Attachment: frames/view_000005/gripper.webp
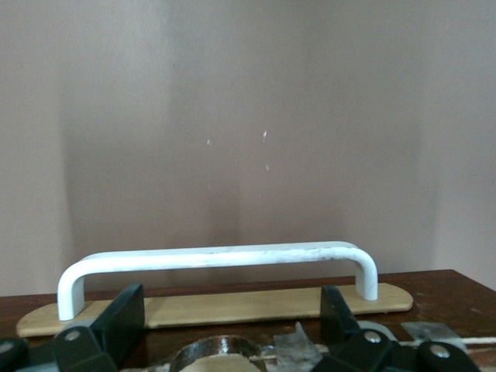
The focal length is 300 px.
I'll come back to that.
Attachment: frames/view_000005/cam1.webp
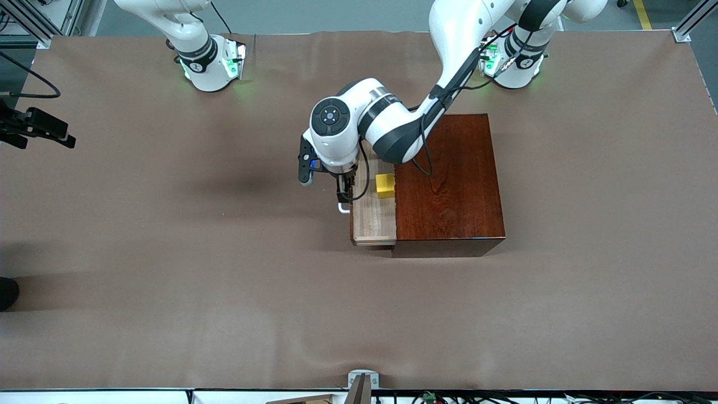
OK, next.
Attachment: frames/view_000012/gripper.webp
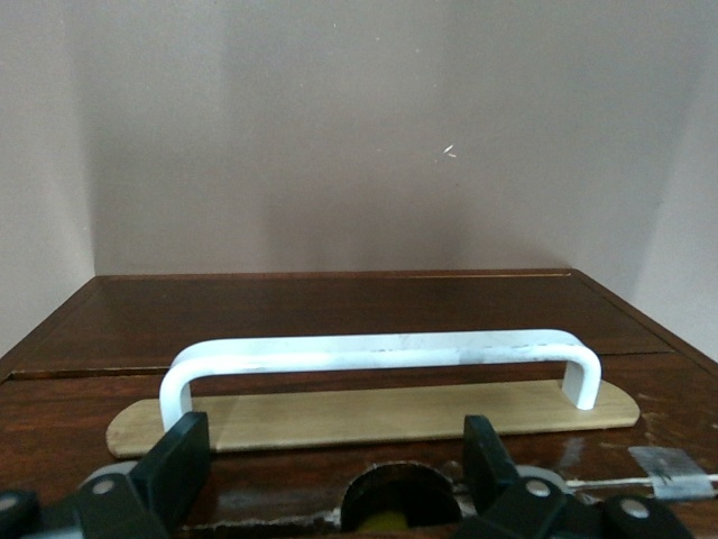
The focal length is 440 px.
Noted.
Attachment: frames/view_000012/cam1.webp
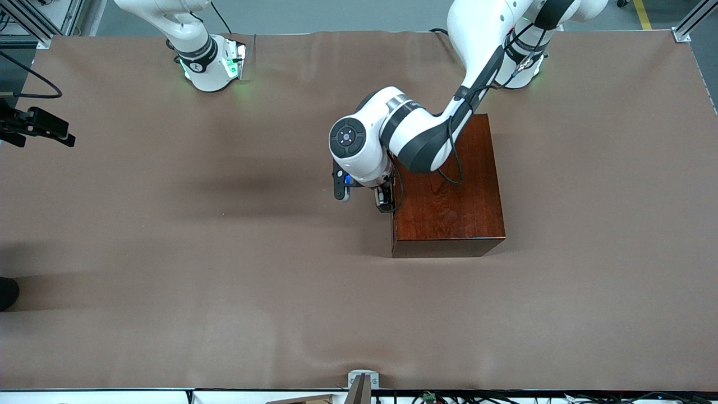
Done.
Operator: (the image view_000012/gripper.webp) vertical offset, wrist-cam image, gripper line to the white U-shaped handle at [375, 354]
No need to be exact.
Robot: Up 0.03 m
